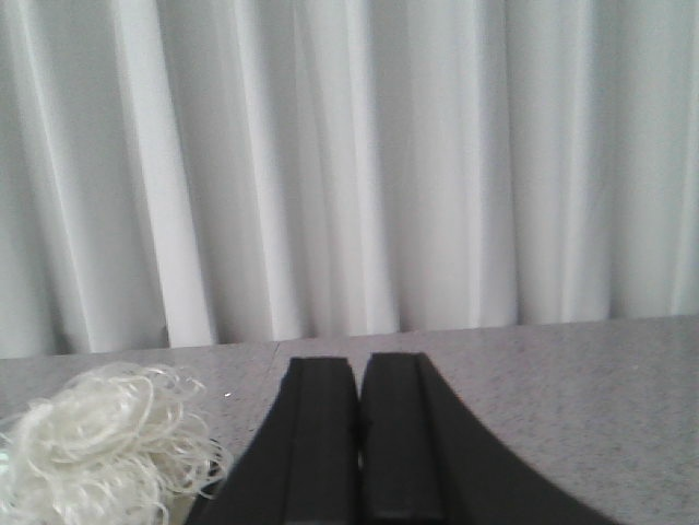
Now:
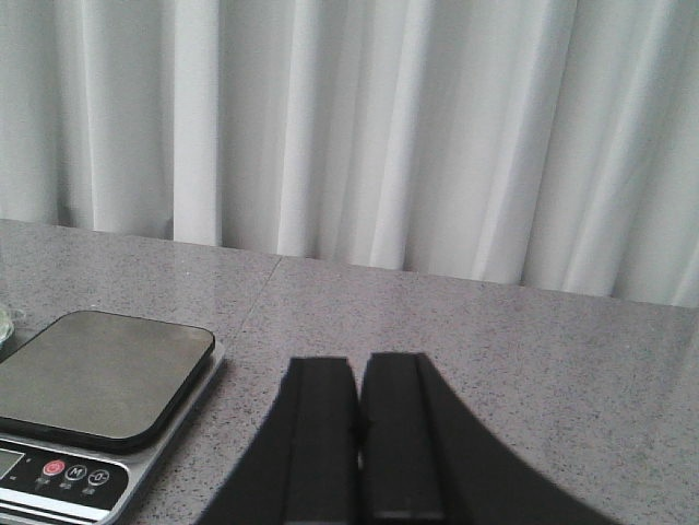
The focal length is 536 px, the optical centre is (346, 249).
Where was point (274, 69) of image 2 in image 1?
[240, 166]
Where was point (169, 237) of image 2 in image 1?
[166, 345]
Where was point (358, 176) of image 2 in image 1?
[339, 249]
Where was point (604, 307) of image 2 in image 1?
[605, 331]
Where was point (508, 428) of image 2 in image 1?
hidden
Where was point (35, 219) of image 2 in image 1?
[33, 353]
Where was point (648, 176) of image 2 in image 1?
[615, 196]
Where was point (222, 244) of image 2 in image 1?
[219, 342]
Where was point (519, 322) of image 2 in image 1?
[524, 363]
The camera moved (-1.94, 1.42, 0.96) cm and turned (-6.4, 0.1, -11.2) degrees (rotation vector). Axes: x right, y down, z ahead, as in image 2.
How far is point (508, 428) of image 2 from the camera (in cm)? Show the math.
In image 1: hidden, so can't triangulate
Depth by eye ≈ 44.5 cm
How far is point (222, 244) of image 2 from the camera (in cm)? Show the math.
In image 1: (219, 342)
Lens distortion: small
Without the rotation = (219, 342) rotated by (6.4, -0.1, 11.2) degrees = (210, 256)
Parallax in x = 210 − 222 = -12 px
Pixels from centre = 210 − 346 = -136 px
Depth = (focal length × move right − pixels from centre × move ahead) / parallax = (536 × (-1.94) − (-136) × 0.96) / (-12) = (-1039.84 − (-130.56)) / (-12) = -909.28 / (-12) = 75.8 cm
